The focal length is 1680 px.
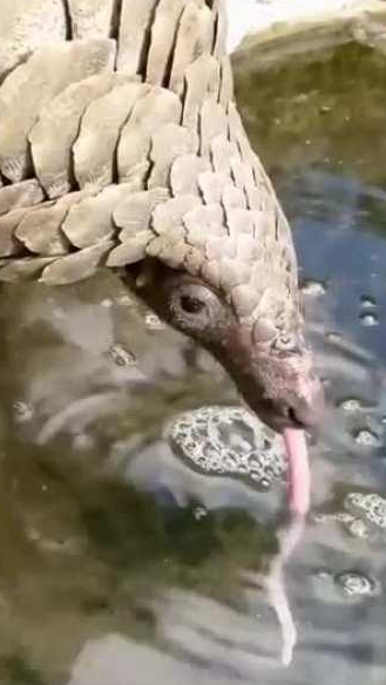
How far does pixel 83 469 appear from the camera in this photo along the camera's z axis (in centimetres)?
78

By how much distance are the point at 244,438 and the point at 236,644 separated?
11cm

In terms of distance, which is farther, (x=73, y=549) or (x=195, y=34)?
(x=73, y=549)

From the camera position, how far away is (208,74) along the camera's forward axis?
0.64m

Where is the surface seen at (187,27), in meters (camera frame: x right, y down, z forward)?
(0.00, -0.12, 0.63)

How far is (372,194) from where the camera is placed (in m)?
0.94

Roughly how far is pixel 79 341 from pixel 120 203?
230 mm

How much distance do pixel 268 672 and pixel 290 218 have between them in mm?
278

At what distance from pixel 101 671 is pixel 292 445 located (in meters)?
0.13

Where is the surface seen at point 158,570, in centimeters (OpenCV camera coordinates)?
(-2, 10, 75)

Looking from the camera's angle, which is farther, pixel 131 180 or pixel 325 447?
pixel 325 447

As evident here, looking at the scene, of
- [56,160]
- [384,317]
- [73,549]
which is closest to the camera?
[56,160]

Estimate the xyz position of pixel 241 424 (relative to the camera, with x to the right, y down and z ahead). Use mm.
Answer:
(23, 39, 801)

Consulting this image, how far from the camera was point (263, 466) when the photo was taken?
31.5 inches

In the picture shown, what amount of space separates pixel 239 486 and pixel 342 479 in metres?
0.05

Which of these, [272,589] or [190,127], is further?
[272,589]

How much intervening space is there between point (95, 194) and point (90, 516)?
200mm

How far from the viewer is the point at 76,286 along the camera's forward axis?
0.85 metres

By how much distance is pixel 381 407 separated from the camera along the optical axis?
2.78ft

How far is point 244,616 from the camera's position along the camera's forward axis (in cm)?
75

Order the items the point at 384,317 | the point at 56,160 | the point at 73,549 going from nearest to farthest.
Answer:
the point at 56,160, the point at 73,549, the point at 384,317

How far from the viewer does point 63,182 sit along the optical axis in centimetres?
61

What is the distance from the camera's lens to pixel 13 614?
28.0 inches
